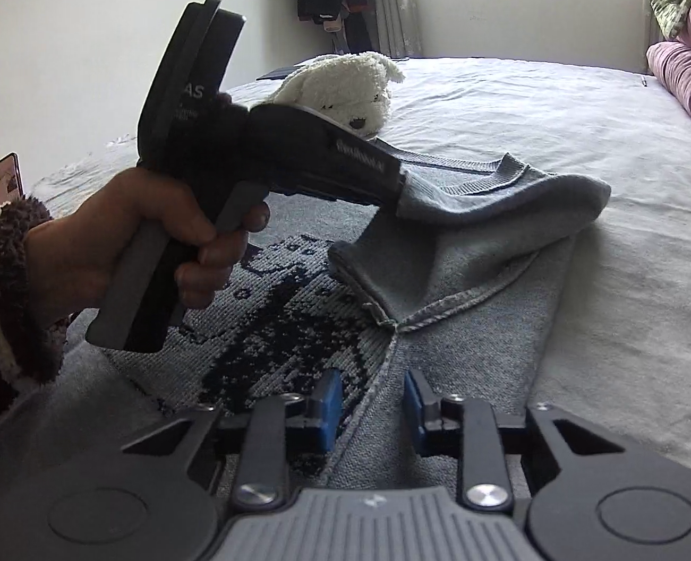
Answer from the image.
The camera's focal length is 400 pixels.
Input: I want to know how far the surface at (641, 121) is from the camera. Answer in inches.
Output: About 17.5 inches.
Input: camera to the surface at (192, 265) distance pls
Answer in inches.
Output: Around 7.5 inches.
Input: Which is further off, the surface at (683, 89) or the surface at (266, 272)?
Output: It's the surface at (683, 89).
